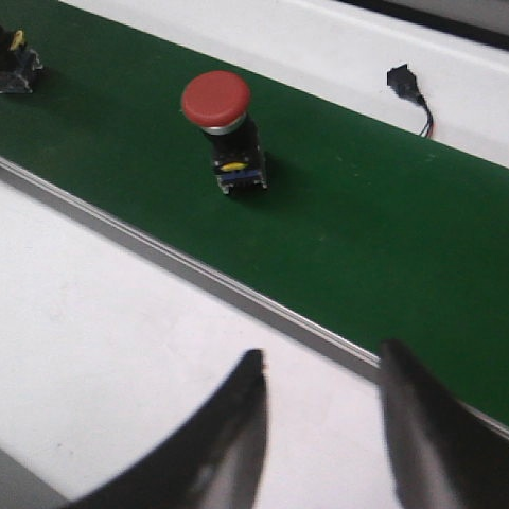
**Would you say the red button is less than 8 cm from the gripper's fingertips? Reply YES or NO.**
NO.

